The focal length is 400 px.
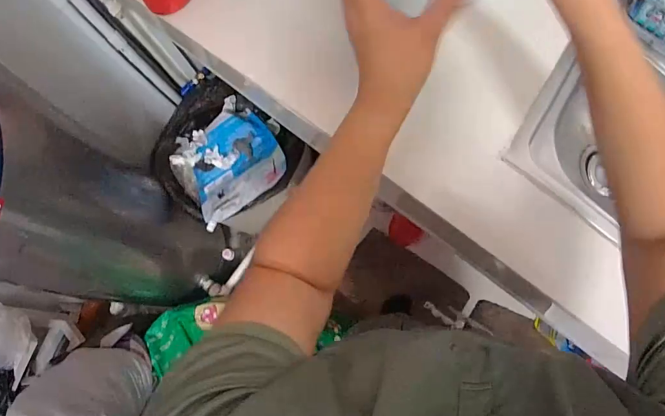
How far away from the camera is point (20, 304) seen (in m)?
0.97

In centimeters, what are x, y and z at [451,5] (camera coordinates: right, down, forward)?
(8.8, -14.6, 25.4)

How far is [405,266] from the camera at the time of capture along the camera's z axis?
4.154 feet

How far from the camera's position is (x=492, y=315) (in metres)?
1.22

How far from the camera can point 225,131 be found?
1.01 m

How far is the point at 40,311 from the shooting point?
1.04 meters

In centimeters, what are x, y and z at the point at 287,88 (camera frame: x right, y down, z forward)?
(-9.0, -23.6, 76.4)

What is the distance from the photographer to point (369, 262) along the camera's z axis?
1.26 meters

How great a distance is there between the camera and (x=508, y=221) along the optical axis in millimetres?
505

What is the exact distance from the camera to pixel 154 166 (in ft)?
3.15

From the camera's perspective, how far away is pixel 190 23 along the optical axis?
27.08 inches
